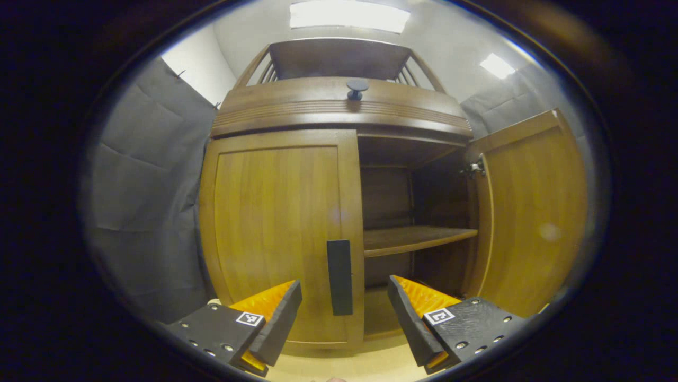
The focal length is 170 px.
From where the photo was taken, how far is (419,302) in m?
0.08

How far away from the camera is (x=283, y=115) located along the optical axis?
0.21 meters

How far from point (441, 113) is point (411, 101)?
0.07 meters

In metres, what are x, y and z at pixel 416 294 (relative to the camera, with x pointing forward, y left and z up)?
(0.091, -0.056, -0.081)

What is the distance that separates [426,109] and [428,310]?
0.33 metres

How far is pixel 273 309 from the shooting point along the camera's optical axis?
0.08 metres

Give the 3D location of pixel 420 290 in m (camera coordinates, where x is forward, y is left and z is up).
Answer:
(0.096, -0.061, -0.081)

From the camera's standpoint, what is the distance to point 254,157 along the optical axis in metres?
0.20

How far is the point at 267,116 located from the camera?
209 millimetres

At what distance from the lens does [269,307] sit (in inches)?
3.15

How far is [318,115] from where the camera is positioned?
0.716 ft

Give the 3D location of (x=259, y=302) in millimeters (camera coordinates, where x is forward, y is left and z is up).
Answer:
(84, 54, -84)

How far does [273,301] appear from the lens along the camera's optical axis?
90mm

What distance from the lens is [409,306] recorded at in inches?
3.09
